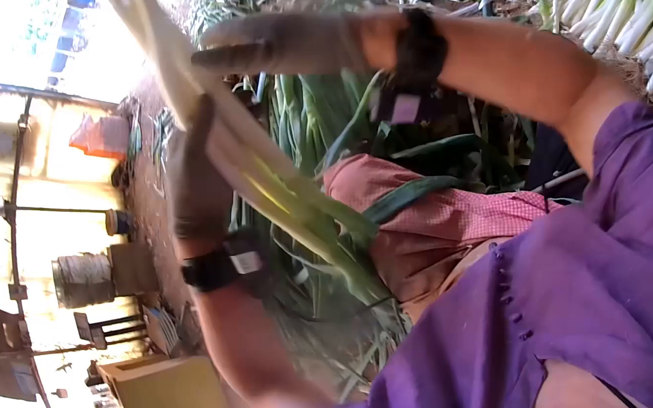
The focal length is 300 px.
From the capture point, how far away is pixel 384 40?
19.7 centimetres

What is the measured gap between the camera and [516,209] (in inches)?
17.27

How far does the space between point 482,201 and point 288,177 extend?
1.174 ft

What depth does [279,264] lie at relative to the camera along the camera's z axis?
0.69 metres

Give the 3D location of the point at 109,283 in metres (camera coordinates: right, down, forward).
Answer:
(-1.981, 0.748, 2.164)

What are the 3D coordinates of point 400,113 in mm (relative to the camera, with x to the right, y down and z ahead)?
(62, -76, 239)

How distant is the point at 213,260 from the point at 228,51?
0.614 ft

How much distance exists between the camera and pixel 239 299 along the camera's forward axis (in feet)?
0.94

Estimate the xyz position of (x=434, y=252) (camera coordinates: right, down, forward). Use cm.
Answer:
(18.2, 8.4, 48.4)

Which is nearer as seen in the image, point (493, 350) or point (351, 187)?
point (493, 350)

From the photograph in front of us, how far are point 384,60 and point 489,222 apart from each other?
1.180ft

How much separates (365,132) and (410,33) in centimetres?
50.5

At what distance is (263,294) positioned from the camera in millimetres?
290

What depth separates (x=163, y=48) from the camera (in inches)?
7.89

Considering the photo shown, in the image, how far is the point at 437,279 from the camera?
19.33 inches

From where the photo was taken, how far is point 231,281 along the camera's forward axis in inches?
11.13

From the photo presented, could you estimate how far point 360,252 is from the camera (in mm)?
514

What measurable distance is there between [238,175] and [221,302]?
0.13 m

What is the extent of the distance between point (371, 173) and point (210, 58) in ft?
1.21
